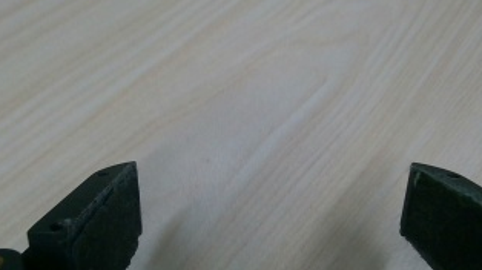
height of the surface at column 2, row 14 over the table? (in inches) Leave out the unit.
0.0
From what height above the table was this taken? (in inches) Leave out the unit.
4.5
